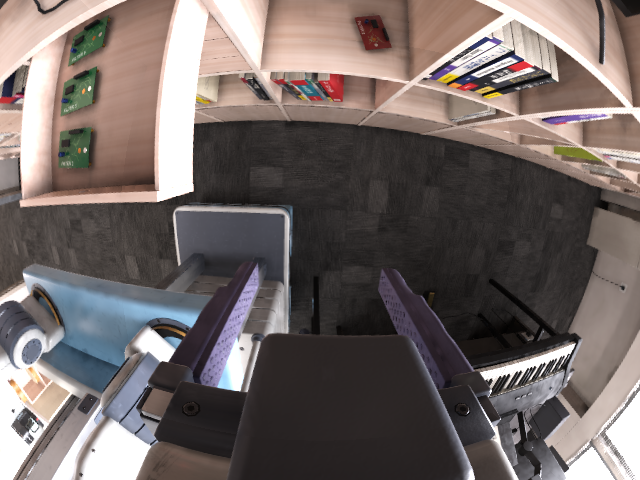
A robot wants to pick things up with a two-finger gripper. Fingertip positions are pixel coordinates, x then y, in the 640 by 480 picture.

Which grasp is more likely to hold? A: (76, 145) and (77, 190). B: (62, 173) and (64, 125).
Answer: B

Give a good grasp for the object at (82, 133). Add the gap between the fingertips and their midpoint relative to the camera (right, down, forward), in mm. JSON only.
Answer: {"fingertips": [[76, 172], [77, 126]], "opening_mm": 72, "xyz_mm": [-370, -137, 244]}

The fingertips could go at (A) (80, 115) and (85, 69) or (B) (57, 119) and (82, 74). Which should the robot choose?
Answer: A

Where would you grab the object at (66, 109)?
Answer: [[78, 118], [83, 68]]

